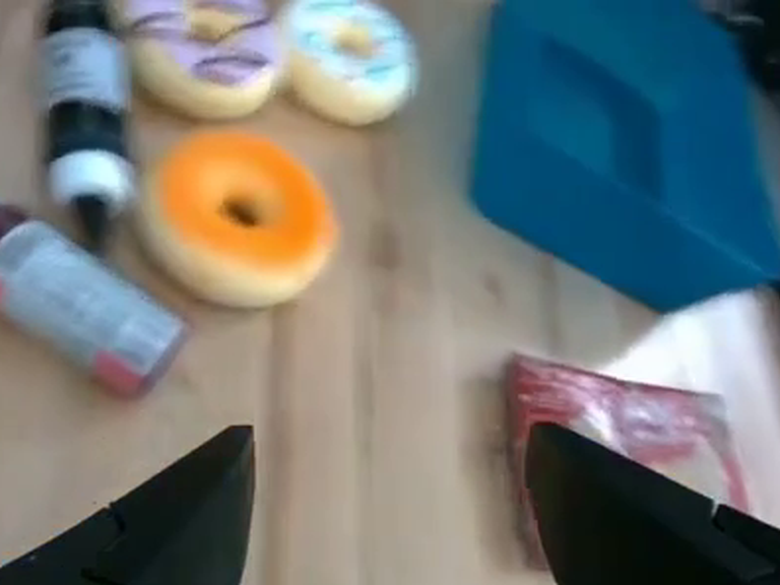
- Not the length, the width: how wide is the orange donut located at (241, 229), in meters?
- 0.078 meters
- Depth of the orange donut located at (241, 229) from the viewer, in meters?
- 0.260 meters
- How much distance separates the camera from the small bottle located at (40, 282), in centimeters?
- 21.1 centimeters
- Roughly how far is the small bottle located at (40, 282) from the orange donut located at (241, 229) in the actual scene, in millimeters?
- 81 millimeters
